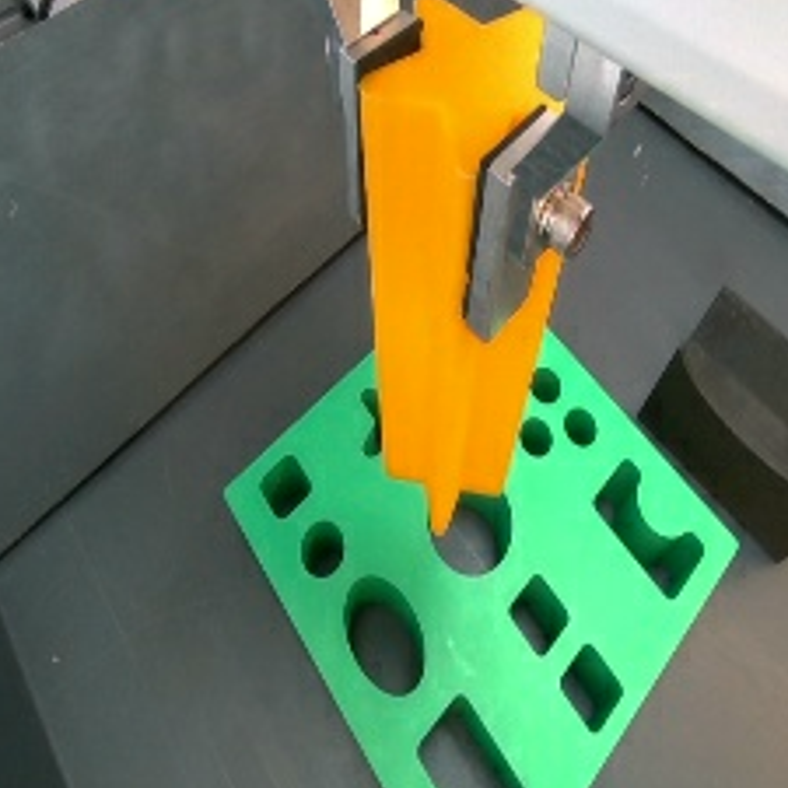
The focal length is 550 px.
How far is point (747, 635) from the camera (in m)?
0.36
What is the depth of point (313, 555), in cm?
35.8
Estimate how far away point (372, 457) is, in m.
0.35
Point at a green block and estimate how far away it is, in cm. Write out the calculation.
Pixel: (607, 558)
Endpoints: (338, 695), (639, 432)
Span in the image = sqrt((639 - 338)^2 + (695 - 432)^2) = 400 px
Actual span: about 22.6 cm
Depth = focal length * actual span / span in the image = 550 * 22.6 / 400 = 31.1 cm
